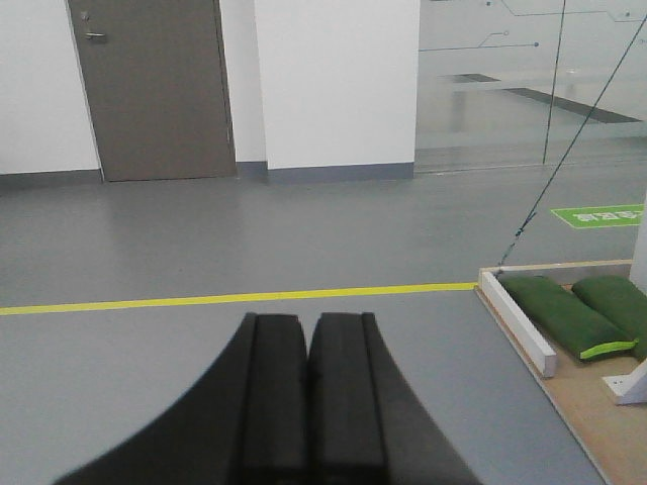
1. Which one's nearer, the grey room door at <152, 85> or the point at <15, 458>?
The point at <15, 458>
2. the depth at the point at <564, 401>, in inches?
Roughly 52.2 in
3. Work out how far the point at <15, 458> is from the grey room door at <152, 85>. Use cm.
Roughly 248.0 cm
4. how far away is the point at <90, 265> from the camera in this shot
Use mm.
Roughly 2262 mm
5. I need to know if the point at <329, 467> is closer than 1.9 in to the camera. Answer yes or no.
No
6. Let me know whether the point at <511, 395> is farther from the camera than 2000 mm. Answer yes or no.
No
